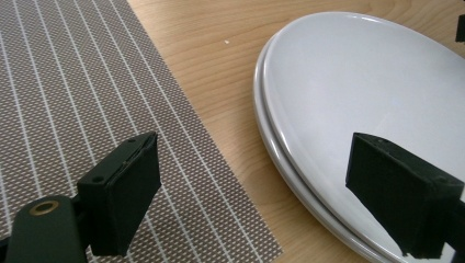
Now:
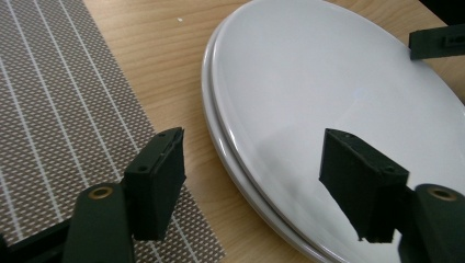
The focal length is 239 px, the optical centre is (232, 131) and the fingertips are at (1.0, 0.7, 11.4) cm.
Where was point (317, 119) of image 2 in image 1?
[356, 127]
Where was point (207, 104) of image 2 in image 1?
[262, 117]
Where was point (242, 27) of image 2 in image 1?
[287, 46]
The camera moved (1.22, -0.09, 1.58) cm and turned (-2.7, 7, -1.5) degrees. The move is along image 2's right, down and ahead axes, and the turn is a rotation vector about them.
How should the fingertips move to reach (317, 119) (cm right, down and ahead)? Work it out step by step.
Same point in image 1: (356, 127)
Lens distortion: small
Without the rotation = (356, 127) rotated by (2.7, -7, 1.5) degrees = (321, 119)
Shift in x = 321 - 317 = 4 px, too small to triangulate
Depth by eye: about 15.4 cm
Right of the camera = (x - centre x) * depth / focal length = (317 - 232) * 15.4 / 239 = 5.5 cm
Down from the camera = (y - centre y) * depth / focal length = (119 - 131) * 15.4 / 239 = -0.8 cm
Offset = (right, down, depth) - fingertips = (5.5, -0.8, 15.4) - (1.0, 0.7, 11.4) = (4.5, -1.5, 4.0) cm
Between the fingers? no
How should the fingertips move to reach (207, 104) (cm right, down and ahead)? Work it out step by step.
Same point in image 1: (262, 117)
Lens distortion: small
Without the rotation = (262, 117) rotated by (2.7, -7, 1.5) degrees = (233, 106)
Shift in x = 233 - 207 = 26 px
Pixels from centre = 233 - 232 = 1 px
Depth = (focal length * move right - pixels from centre * move ahead) / shift = (239 * 1.22 - 1 * 1.58) / 26 = (291.58 - 1.58) / 26 = 290 / 26 = 11.2 cm
Right of the camera = (x - centre x) * depth / focal length = (207 - 232) * 11.2 / 239 = -1.2 cm
Down from the camera = (y - centre y) * depth / focal length = (104 - 131) * 11.2 / 239 = -1.3 cm
Offset = (right, down, depth) - fingertips = (-1.2, -1.3, 11.2) - (1.0, 0.7, 11.4) = (-2.2, -2.0, -0.2) cm
Between the fingers? no
